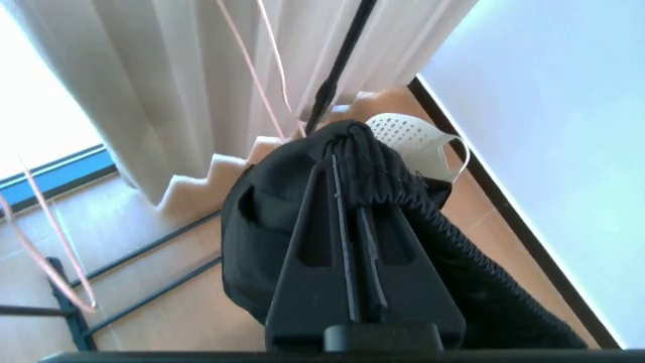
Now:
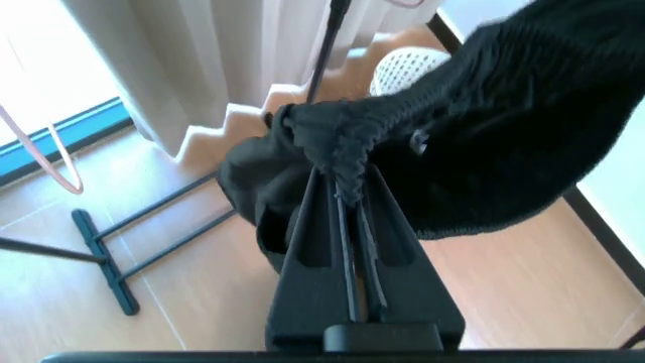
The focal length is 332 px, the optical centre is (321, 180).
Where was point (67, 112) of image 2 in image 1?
[49, 158]
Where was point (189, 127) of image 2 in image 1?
[173, 176]
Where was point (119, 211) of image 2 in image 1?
[93, 260]
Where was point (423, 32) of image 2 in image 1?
[403, 92]
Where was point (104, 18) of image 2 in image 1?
[99, 90]
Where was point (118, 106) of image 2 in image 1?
[101, 153]
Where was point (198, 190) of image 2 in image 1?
[177, 239]
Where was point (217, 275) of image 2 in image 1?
[190, 330]
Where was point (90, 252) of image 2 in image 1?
[56, 305]
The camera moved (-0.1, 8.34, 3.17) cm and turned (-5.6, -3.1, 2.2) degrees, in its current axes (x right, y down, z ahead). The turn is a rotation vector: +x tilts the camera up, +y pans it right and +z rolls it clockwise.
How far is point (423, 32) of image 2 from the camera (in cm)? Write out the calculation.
Match in image 1: (403, 92)
Lens distortion: small
With the camera's turn undone = (403, 92) rotated by (5.6, 3.1, -2.2) degrees = (421, 51)
Disparity in y = 51 - 32 = 19 px
Pixels from centre = 51 - 180 = -129 px
Depth = (focal length × move down - pixels from centre × move ahead) / disparity = (332 × 8.34 - (-129) × 3.17) / 19 = (2768.88 - (-408.93)) / 19 = 3177.81 / 19 = 167.3 cm
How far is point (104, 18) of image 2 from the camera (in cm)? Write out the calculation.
Match in image 1: (99, 90)
Lens distortion: small
With the camera's turn undone = (99, 90) rotated by (5.6, 3.1, -2.2) degrees = (114, 66)
Disparity in y = 66 - 18 = 48 px
Pixels from centre = 66 - 180 = -114 px
Depth = (focal length × move down - pixels from centre × move ahead) / disparity = (332 × 8.34 - (-114) × 3.17) / 48 = (2768.88 - (-361.38)) / 48 = 3130.26 / 48 = 65.2 cm
